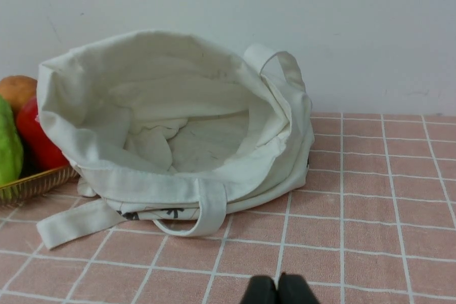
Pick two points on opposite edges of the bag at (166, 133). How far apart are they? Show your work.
Real span ≈ 22.3 cm
Opposite edges: (54, 143), (310, 121)
Span in the image = √((310 − 54)² + (143 − 121)²) = 257 px
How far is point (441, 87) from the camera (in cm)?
54.0
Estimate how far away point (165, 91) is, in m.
0.459
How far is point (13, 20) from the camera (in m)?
0.547
